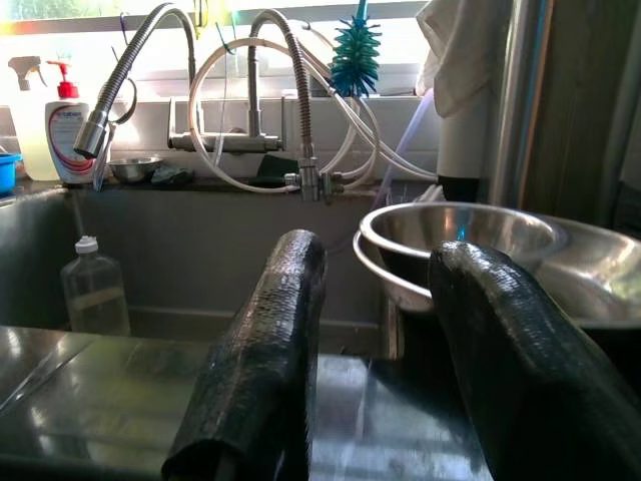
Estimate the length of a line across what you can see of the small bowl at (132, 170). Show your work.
Real size ≈ 7.3 cm
Endpoints: (111, 170), (154, 170)
Apparent size = 154 - 111 = 43 px
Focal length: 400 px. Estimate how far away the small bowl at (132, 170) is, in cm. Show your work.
Depth = focal length * real size / apparent size = 400 * 7.3 / 43 = 67.9 cm
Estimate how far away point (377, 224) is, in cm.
27.6
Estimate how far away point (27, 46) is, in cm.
68.7
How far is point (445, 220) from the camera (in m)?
0.300
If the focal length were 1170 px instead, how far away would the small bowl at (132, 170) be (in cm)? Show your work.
Depth = focal length * real size / apparent size = 1170 * 7.3 / 43 = 198.6 cm
